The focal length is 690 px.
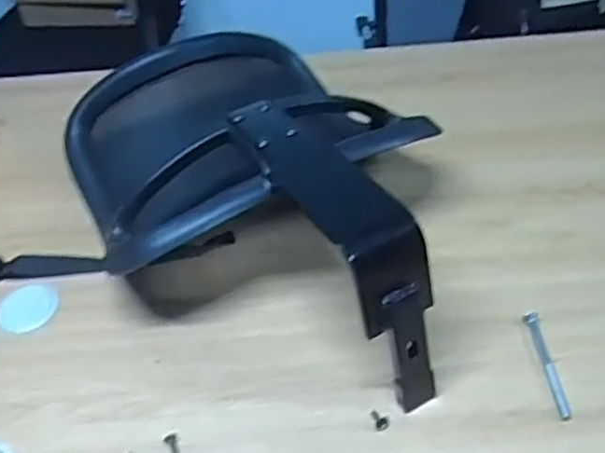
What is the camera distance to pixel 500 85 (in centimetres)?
111.7

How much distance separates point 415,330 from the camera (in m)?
0.65

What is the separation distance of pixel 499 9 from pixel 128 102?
2.468 feet

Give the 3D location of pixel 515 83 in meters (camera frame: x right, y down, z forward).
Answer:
(0.344, -0.231, 1.110)

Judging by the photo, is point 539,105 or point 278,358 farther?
point 539,105

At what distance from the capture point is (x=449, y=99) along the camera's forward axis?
1.13m

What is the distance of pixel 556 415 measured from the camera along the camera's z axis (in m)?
0.67

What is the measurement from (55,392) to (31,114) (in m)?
0.55

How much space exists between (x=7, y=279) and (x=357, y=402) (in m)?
0.46

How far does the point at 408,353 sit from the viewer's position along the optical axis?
647 millimetres

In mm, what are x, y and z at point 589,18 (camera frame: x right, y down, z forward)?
(545, -396, 1307)

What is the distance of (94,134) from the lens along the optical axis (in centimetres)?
96.2

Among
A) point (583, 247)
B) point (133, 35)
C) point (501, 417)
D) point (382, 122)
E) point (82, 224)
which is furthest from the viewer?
point (133, 35)

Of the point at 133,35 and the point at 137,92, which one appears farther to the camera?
the point at 133,35

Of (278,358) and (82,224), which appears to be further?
(82,224)

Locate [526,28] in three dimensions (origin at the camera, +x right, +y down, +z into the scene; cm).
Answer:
(41.6, -36.9, 128.2)

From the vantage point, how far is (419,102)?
1146 mm

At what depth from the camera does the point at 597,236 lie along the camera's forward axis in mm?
798

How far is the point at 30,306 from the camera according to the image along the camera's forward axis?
80.8 centimetres

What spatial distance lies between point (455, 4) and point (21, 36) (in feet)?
4.04

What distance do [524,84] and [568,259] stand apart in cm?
40.6

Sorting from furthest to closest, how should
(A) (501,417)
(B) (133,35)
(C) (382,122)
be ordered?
(B) (133,35) > (C) (382,122) > (A) (501,417)

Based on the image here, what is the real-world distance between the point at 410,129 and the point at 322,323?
10.31 inches
